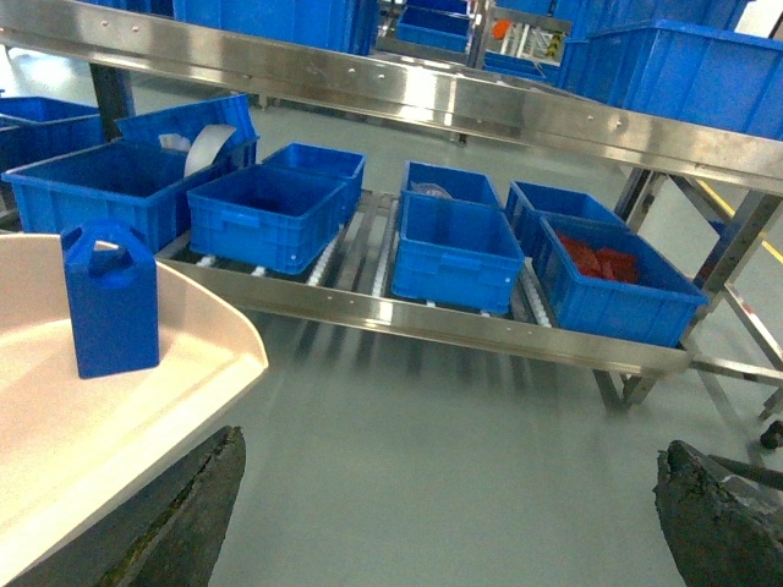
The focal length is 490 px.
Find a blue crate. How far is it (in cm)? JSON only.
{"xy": [460, 257], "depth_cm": 123.3}
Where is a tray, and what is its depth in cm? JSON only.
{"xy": [82, 443], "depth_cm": 25.1}
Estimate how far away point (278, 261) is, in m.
1.286
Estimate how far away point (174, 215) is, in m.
1.302
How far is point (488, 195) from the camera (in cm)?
188.1
